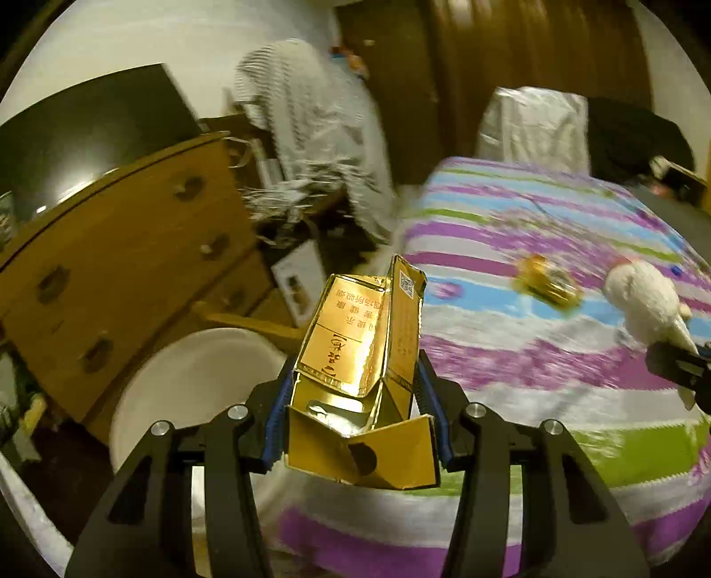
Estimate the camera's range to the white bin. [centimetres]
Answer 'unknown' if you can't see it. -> 31.8 centimeters
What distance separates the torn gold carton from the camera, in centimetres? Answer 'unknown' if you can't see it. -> 10.1 centimeters
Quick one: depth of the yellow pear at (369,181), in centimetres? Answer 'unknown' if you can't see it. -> unknown
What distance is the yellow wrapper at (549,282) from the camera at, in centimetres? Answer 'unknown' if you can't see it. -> 29.8 centimeters
